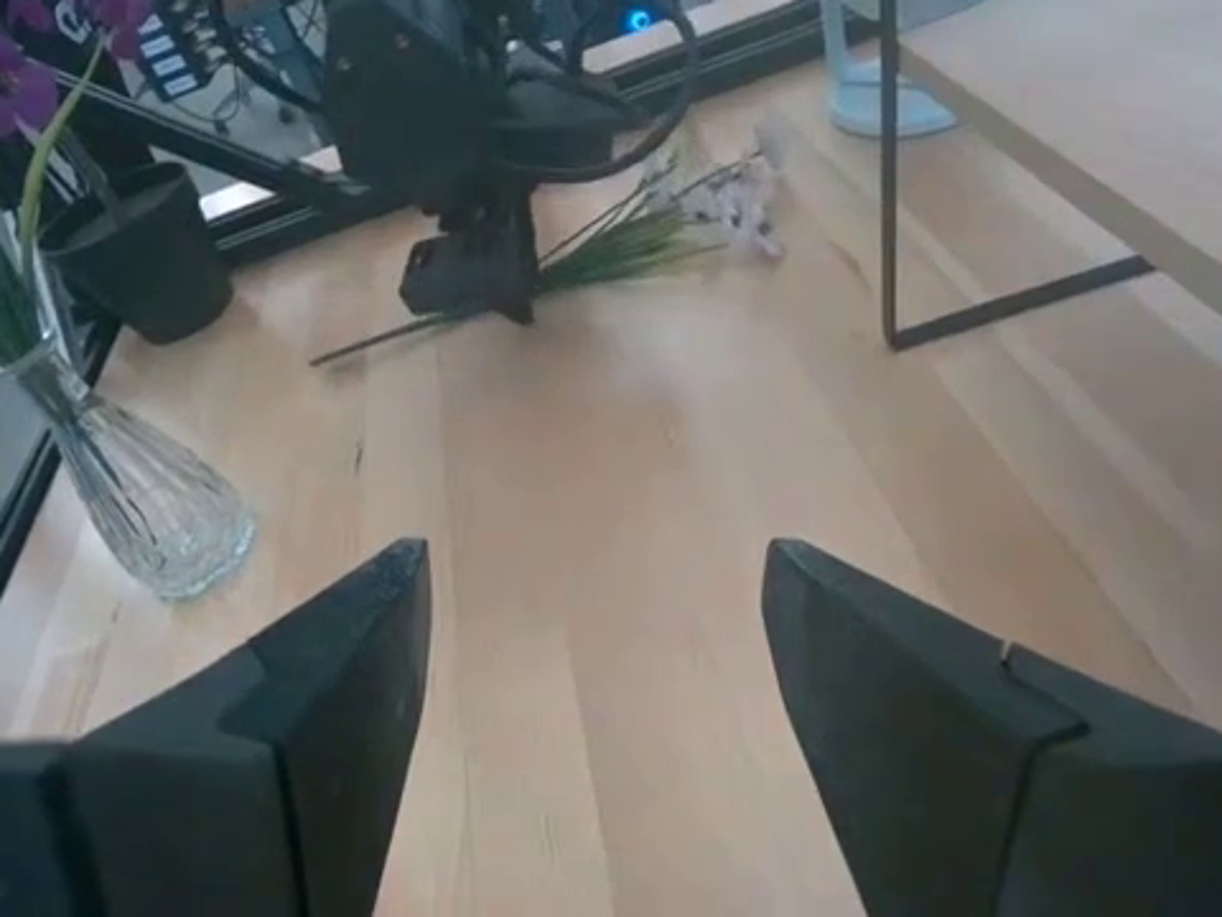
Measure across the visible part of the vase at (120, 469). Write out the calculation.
Real span ≈ 14.7 cm
Opposite edges: (13, 362), (227, 576)
Span in the image = √((227 − 13)² + (576 − 362)²) = 303 px
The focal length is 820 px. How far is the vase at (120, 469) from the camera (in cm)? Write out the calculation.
Distance from the camera = focal length × real span / span in the image = 820 × 14.7 / 303 = 39.8 cm
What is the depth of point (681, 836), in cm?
26.6
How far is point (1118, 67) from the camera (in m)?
0.235
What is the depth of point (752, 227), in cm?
49.9
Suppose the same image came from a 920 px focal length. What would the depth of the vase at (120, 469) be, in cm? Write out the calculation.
Distance from the camera = focal length × real span / span in the image = 920 × 14.7 / 303 = 44.6 cm
